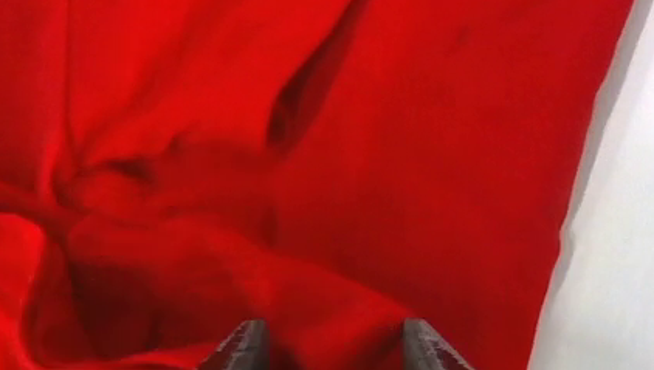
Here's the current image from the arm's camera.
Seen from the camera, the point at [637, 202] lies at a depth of 170 mm.
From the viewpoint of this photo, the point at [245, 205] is 205 mm away.
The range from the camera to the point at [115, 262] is 212 mm.
